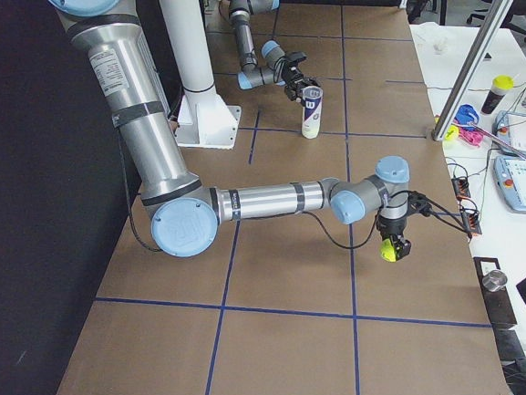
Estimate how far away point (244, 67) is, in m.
1.476
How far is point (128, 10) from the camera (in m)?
0.545
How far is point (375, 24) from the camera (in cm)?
204.3
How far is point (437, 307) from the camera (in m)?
1.028
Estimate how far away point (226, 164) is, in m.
1.361
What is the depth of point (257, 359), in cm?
93.7
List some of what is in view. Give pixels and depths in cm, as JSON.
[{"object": "black office chair", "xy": [507, 22], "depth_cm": 102.1}, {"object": "blue cloth", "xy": [467, 114], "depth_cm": 168.9}, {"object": "aluminium frame post", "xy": [492, 25], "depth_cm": 103.7}, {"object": "cup with yellow lid", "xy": [500, 84], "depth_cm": 156.2}, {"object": "small metal cylinder", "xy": [493, 281], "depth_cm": 108.0}]
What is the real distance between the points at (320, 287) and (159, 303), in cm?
50.0
